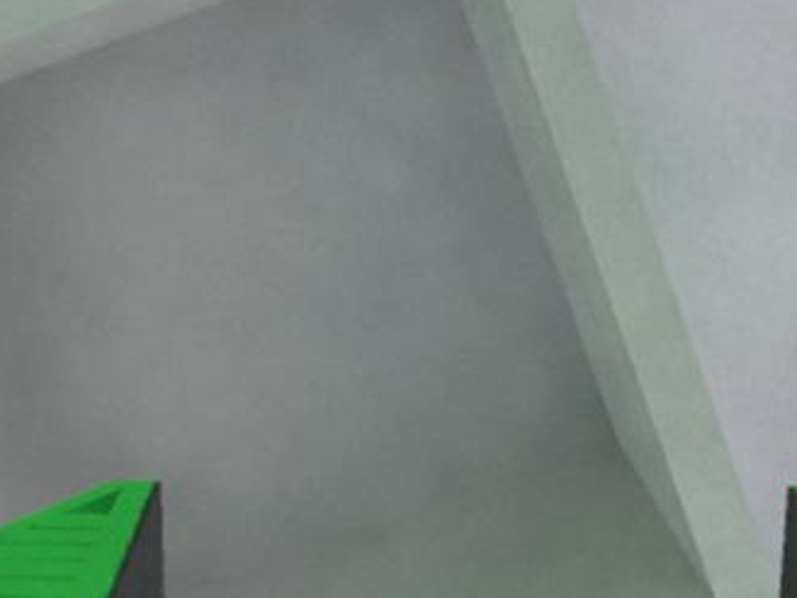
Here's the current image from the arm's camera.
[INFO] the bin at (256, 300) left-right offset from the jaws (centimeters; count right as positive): -3.1
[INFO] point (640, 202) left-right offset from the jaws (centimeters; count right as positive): 2.1
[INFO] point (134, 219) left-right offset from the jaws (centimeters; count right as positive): -5.2
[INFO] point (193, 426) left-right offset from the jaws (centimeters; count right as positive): -4.2
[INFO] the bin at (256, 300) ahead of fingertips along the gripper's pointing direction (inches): 3.4
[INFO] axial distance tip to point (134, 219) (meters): 0.088
